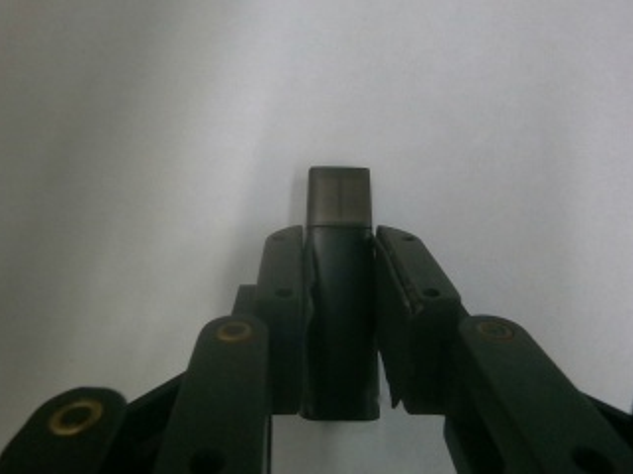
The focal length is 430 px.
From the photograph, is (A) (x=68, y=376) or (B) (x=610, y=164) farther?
(B) (x=610, y=164)

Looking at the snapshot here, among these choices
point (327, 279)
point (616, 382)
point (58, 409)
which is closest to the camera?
point (58, 409)

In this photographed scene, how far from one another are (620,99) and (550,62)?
0.023 meters

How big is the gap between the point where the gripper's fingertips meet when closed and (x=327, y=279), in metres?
0.024

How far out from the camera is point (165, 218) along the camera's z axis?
4.43 inches

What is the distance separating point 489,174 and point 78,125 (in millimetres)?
115

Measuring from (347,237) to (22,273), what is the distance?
8.4 cm

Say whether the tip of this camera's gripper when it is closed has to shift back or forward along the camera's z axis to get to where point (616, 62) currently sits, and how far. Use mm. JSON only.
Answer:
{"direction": "forward", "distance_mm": 18}

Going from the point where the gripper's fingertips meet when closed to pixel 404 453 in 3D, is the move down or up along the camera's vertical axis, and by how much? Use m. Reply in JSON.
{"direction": "down", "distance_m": 0.046}

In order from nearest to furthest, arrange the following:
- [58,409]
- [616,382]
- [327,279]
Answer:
[58,409], [327,279], [616,382]

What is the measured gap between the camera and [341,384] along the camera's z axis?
3.44 inches

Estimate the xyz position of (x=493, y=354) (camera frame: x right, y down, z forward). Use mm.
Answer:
(26, 17, 64)

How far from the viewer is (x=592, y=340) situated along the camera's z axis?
4.51 inches

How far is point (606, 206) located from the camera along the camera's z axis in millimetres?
122

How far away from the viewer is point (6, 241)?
0.108 metres

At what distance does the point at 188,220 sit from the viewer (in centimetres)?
11.3

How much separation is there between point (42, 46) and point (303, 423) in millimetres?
126

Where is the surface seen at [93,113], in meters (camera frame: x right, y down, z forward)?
(-0.062, -0.035, 0.117)

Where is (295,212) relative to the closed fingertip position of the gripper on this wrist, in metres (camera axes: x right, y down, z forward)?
(-0.011, -0.014, 0.002)

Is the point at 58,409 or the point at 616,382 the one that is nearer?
the point at 58,409

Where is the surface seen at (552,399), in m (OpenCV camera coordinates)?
(0.030, 0.021, 0.056)

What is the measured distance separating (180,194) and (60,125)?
0.130 ft

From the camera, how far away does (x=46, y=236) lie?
4.30 inches

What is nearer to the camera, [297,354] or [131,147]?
[297,354]

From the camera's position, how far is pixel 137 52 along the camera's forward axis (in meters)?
0.121

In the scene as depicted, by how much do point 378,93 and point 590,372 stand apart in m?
0.094

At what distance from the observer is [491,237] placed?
118mm
